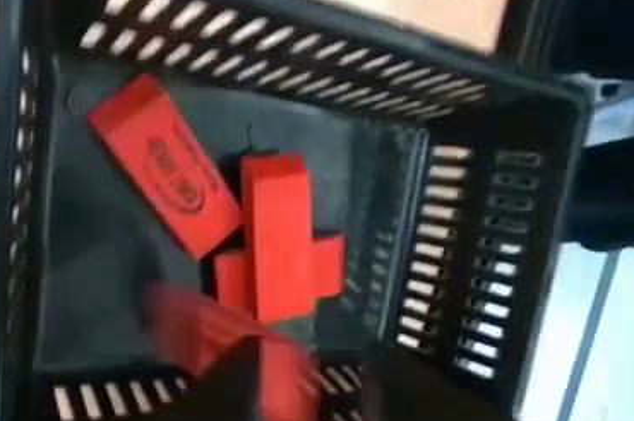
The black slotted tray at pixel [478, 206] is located 10.7 centimetres from the end effector's fingertips.
